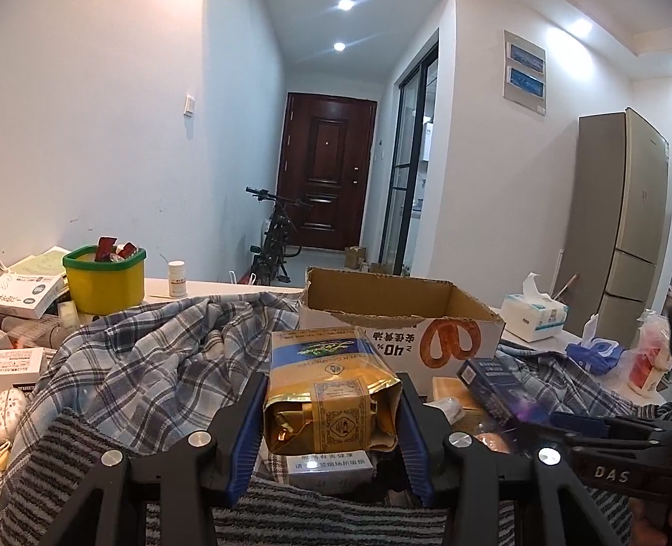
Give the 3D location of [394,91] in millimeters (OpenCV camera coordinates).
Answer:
(649, -2031, 2993)

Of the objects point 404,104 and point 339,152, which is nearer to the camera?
point 404,104

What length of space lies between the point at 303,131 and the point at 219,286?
3810 mm

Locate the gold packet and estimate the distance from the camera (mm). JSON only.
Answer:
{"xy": [330, 393], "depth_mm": 96}

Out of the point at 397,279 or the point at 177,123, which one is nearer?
the point at 397,279

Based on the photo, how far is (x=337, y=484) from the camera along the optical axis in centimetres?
16.4

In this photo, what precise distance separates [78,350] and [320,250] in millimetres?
3996

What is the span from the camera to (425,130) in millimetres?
2302

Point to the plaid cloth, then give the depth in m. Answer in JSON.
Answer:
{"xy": [154, 358], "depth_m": 0.271}

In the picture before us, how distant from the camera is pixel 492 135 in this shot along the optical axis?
1.436 metres

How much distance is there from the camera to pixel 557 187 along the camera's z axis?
1.512 meters

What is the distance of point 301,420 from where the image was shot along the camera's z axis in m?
0.092

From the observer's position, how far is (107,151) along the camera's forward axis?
26.58 inches

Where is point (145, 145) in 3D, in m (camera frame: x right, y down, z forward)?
(-0.663, -0.465, 0.876)

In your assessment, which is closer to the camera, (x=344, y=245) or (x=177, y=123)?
(x=177, y=123)

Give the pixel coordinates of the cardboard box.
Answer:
(401, 312)

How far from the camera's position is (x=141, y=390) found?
0.222 meters

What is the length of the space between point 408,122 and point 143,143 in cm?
238.4

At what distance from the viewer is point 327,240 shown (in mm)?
4257

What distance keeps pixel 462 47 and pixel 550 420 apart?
6.073 feet
